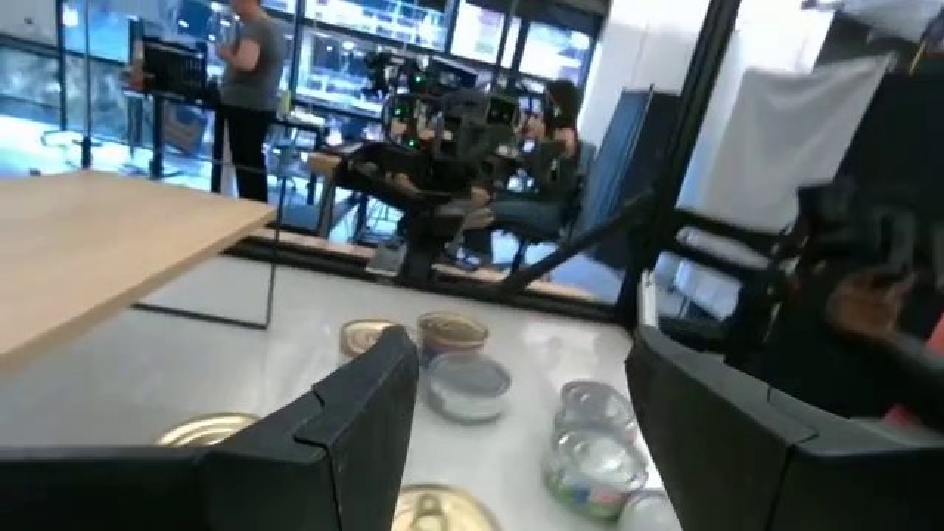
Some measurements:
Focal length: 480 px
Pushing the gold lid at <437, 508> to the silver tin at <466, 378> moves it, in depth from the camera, farther
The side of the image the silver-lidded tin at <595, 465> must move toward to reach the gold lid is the left.
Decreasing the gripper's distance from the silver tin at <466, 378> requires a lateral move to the left.
